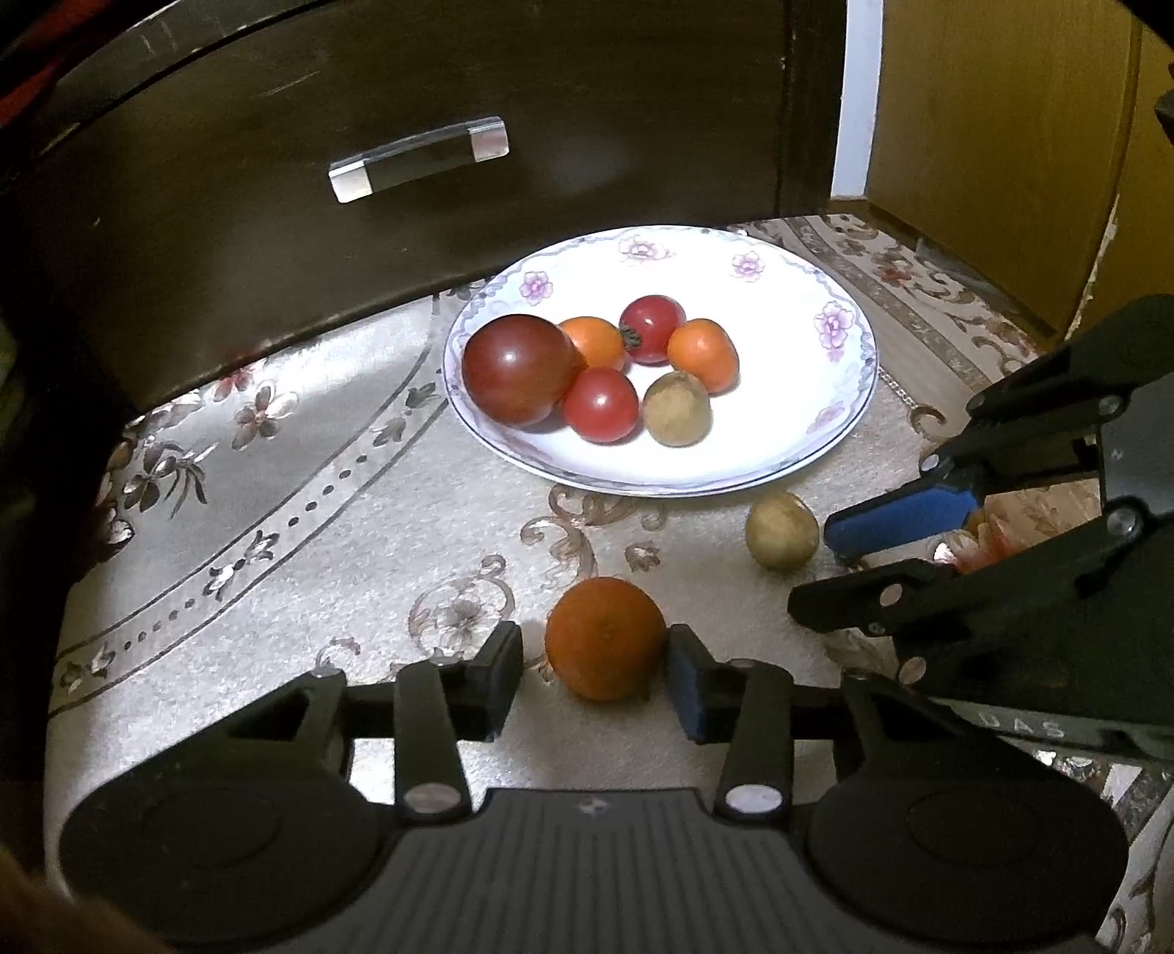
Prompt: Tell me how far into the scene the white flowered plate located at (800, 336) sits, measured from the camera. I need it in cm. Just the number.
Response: 23.0

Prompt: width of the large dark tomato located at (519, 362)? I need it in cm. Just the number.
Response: 4.0

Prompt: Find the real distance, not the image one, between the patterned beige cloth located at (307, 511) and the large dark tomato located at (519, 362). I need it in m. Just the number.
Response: 0.113

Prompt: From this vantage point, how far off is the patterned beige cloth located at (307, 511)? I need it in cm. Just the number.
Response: 21.2

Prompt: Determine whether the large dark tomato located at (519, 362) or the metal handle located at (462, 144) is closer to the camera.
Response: large dark tomato

